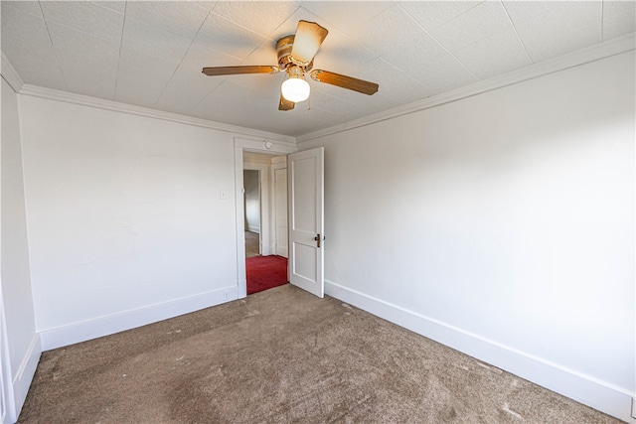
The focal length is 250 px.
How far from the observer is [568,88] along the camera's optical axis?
1718 mm

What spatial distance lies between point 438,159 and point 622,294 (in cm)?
150

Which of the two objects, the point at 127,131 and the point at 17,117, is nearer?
the point at 17,117

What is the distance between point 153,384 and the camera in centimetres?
187

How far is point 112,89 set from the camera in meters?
2.19

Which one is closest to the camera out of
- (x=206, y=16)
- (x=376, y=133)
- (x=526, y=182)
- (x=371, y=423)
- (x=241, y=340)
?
(x=206, y=16)

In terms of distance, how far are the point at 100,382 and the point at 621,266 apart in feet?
12.0

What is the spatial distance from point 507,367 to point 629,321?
83 cm

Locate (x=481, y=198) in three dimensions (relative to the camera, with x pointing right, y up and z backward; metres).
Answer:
(1.37, 0.12, -2.13)

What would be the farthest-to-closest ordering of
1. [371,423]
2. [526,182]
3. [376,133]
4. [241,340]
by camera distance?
[376,133]
[241,340]
[526,182]
[371,423]

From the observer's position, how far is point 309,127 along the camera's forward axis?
3416 millimetres

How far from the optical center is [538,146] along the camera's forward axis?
1840 mm

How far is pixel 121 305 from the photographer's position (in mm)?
2602

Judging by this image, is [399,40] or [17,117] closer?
[399,40]

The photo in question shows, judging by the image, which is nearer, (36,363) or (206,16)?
(206,16)

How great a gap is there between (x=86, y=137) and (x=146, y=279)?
1509 millimetres

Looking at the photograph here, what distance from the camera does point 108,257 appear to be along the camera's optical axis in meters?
2.53

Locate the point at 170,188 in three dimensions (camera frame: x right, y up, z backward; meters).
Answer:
(-1.67, 0.27, -2.87)

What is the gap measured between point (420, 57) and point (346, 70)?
50 cm

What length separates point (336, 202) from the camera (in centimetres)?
343

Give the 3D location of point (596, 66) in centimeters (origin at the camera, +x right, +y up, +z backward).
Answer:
(177, 93, -162)

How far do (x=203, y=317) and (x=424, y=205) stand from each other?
8.93 feet

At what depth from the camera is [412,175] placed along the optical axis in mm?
2586
